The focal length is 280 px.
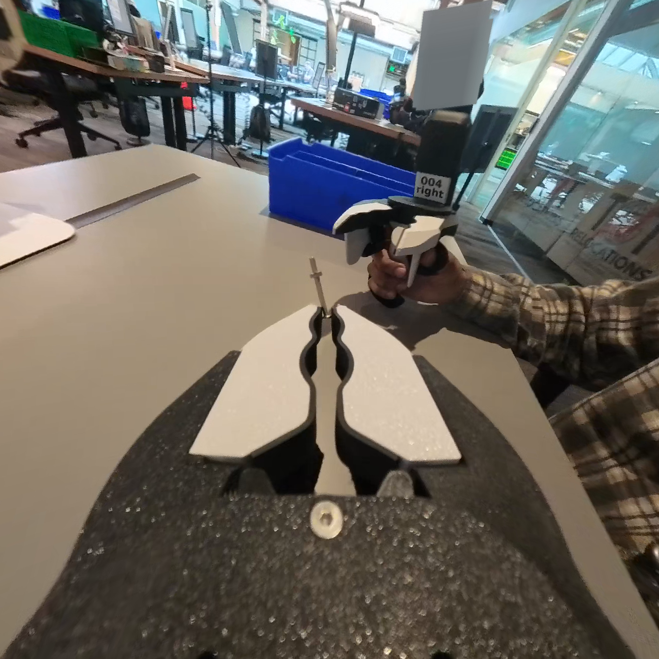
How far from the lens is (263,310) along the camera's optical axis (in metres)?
0.313

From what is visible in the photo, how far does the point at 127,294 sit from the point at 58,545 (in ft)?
0.700

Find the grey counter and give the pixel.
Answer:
(142, 303)

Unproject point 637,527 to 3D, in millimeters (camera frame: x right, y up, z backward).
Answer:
(277, -178, -249)

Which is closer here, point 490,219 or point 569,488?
point 569,488

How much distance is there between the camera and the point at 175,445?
6.5cm

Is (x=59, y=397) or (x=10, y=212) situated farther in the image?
(x=10, y=212)

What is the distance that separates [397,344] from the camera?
0.330 ft

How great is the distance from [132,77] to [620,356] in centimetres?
254.2

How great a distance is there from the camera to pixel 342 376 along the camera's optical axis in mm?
113

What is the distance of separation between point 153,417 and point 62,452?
4.9cm

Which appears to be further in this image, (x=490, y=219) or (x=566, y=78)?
(x=490, y=219)

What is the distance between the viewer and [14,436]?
17.0 centimetres

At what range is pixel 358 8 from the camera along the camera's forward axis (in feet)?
6.341

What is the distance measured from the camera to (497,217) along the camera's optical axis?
144.97 inches

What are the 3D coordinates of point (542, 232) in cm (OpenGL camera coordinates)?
(216.8, 98.7, -281.4)

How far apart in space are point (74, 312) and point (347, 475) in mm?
276

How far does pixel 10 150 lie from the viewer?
210.0cm
